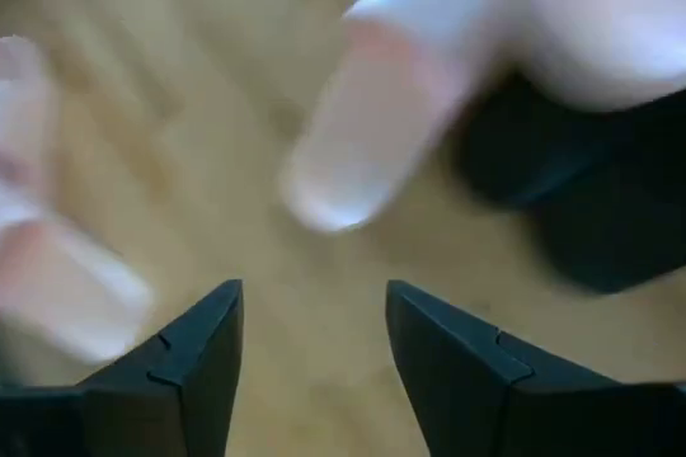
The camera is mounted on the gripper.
How long is a straight line from the fingertips to the pink slide near [20, 267]?
Answer: Approximately 34.5 cm
